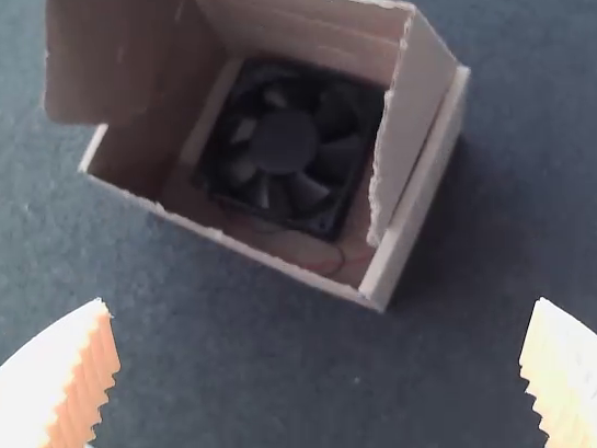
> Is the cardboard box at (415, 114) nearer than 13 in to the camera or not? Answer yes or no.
yes
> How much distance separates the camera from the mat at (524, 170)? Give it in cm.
35.0
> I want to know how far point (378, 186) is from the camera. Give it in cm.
25.1
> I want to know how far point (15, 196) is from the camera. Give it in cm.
42.5
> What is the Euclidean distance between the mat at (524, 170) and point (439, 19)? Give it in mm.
121
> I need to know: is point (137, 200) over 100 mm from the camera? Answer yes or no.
yes
